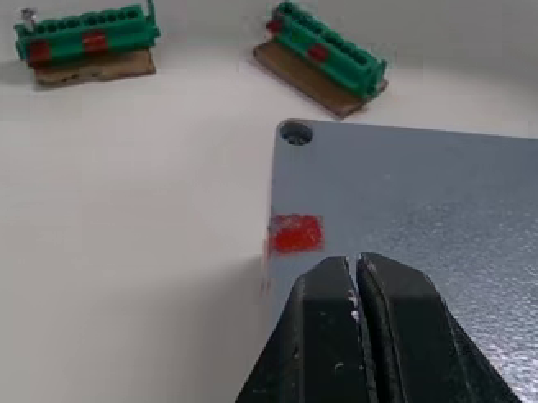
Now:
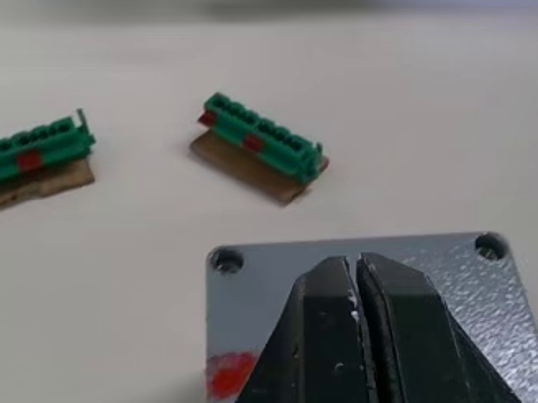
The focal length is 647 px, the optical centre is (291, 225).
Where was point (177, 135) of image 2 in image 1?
[243, 37]
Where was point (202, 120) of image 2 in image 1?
[268, 26]
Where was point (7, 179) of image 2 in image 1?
[70, 57]
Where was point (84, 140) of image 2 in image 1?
[150, 30]
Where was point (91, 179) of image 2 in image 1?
[151, 70]
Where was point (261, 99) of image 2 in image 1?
[328, 17]
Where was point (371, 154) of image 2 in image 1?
[433, 83]
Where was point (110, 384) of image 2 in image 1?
[158, 257]
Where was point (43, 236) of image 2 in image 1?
[100, 117]
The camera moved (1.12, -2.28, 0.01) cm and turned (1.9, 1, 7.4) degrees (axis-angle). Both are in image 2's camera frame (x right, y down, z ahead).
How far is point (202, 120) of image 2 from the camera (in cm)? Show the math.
Match in image 1: (268, 26)
Lens distortion: small
Corrected for the turn = (268, 26) rotated by (-1.9, -1, -7.4) degrees = (233, 54)
Parallax in y = 54 − 120 = -66 px
Pixels from centre = 54 − 225 = -171 px
Depth = (focal length × move down − pixels from centre × move ahead) ÷ parallax = (647 × (-2.28) − (-171) × 0.01) ÷ (-66) = (-1475.16 − (-1.71)) ÷ (-66) = -1473.45 ÷ (-66) = 22.3 cm
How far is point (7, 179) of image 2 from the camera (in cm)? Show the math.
Match in image 1: (70, 57)
Lens distortion: small
Corrected for the turn = (70, 57) rotated by (-1.9, -1, -7.4) degrees = (41, 109)
Parallax in y = 109 − 179 = -70 px
Pixels from centre = 109 − 225 = -116 px
Depth = (focal length × move down − pixels from centre × move ahead) ÷ parallax = (647 × (-2.28) − (-116) × 0.01) ÷ (-70) = (-1475.16 − (-1.16)) ÷ (-70) = -1474 ÷ (-70) = 21.1 cm
